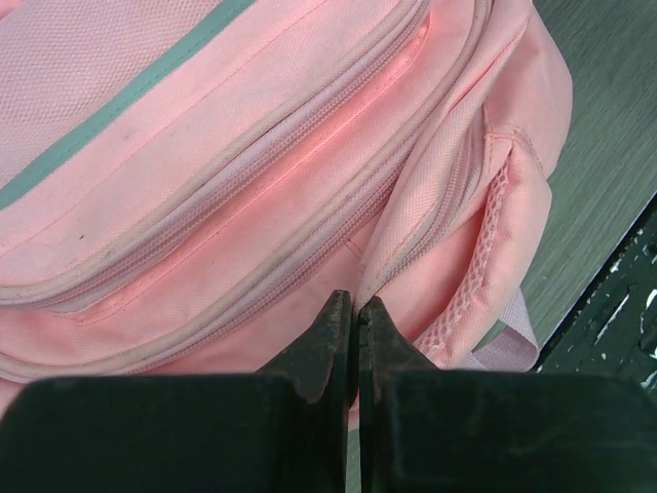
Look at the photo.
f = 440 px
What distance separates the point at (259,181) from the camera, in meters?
0.166 m.
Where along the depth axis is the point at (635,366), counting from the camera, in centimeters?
26.2 cm.
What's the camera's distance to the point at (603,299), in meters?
0.270 m.
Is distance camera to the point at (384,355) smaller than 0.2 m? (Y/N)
Y.
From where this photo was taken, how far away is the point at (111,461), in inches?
1.2 in.
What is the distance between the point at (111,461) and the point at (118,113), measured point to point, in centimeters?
16.9 cm.
